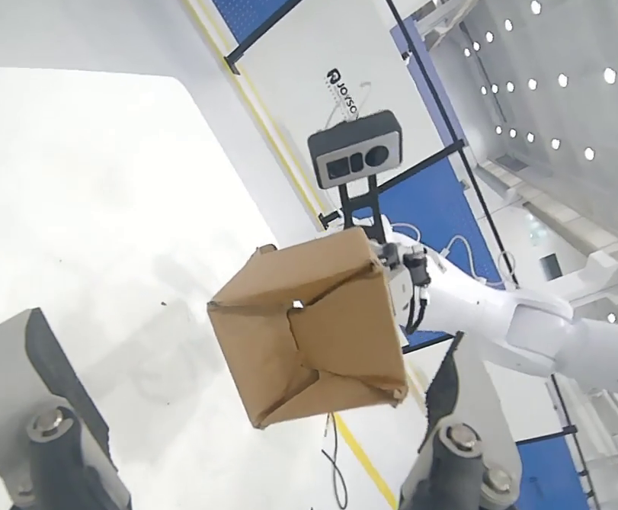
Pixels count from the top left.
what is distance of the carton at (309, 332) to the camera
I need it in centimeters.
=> 19.3
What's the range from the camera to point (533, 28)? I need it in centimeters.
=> 597.3
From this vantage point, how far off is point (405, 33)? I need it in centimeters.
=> 273.0
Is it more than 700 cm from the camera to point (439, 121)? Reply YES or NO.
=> NO.
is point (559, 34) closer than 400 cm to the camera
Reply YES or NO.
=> NO.
